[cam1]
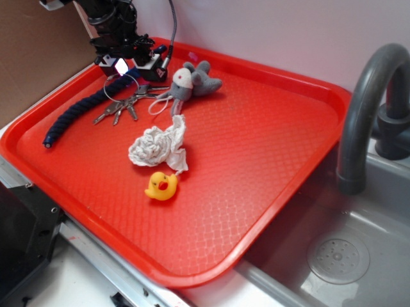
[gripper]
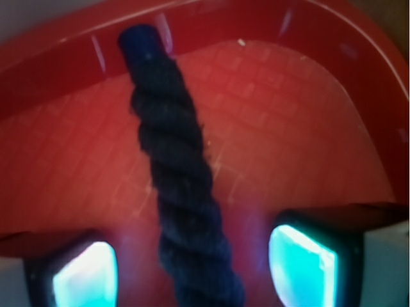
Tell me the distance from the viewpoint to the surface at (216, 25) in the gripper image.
approx. 74 mm
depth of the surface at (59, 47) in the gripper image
approx. 65 mm
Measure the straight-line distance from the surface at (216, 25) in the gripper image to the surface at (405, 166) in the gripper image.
approx. 82 mm
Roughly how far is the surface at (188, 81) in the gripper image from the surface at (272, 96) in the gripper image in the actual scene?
approx. 31 mm
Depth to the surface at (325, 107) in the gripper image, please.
approx. 76 mm
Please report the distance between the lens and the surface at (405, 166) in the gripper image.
approx. 65 mm
